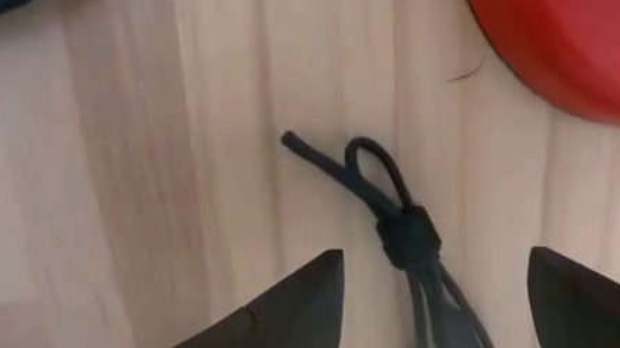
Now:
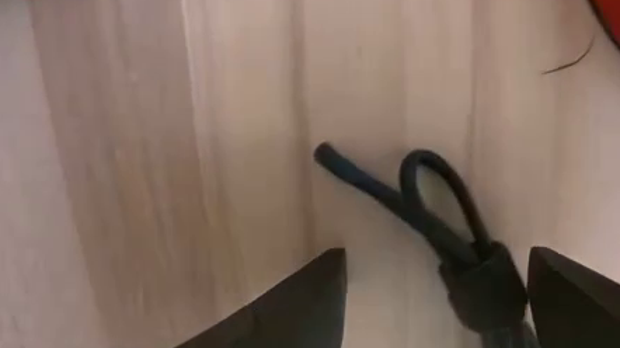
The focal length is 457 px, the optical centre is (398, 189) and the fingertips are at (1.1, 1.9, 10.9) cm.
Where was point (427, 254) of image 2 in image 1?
[367, 215]
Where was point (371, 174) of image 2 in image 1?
[324, 154]
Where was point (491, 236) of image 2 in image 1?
[414, 200]
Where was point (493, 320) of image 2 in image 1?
[412, 259]
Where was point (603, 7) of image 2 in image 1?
[488, 33]
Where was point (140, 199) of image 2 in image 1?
[147, 178]
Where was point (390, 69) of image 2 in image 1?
[333, 73]
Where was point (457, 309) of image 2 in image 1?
[390, 255]
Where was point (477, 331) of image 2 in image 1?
[403, 269]
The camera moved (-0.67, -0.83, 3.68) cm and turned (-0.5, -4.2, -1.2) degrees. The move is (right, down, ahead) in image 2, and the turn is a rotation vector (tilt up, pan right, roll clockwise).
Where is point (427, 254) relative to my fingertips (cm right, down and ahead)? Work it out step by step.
Same point in image 1: (367, 215)
Lens distortion: small
With the camera's turn undone = (367, 215) rotated by (0.5, 4.2, 1.2) degrees = (400, 211)
Shift in y = 211 - 254 = -43 px
Pixels from centre = 211 - 189 = 22 px
Depth = (focal length × move down - pixels from centre × move ahead) / shift = (457 × (-0.83) - 22 × 3.68) / (-43) = (-379.31 - 80.96) / (-43) = -460.27 / (-43) = 10.7 cm
Right of the camera = (x - centre x) × depth / focal length = (427 - 398) × 10.7 / 457 = 0.7 cm
Down from the camera = (y - centre y) × depth / focal length = (254 - 189) × 10.7 / 457 = 1.5 cm
From the fingertips = (right, down, depth) - fingertips = (0.7, 1.5, 10.7) - (1.1, 1.9, 10.9) = (-0.4, -0.4, -0.2) cm
Would the fingertips close on that exact spot? yes
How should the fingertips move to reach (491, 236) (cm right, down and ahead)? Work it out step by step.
Same point in image 1: (414, 200)
Lens distortion: small
With the camera's turn undone = (414, 200) rotated by (0.5, 4.2, 1.2) degrees = (447, 197)
Shift in x = 447 - 491 = -44 px
Pixels from centre = 447 - 398 = 49 px
Depth = (focal length × move right - pixels from centre × move ahead) / shift = (457 × (-0.67) - 49 × 3.68) / (-44) = (-306.19 - 180.32) / (-44) = -486.51 / (-44) = 11.1 cm
Right of the camera = (x - centre x) × depth / focal length = (491 - 398) × 11.1 / 457 = 2.3 cm
Down from the camera = (y - centre y) × depth / focal length = (236 - 189) × 11.1 / 457 = 1.1 cm
From the fingertips = (right, down, depth) - fingertips = (2.3, 1.1, 11.1) - (1.1, 1.9, 10.9) = (1.2, -0.8, 0.2) cm
Would the fingertips close on that exact spot? yes
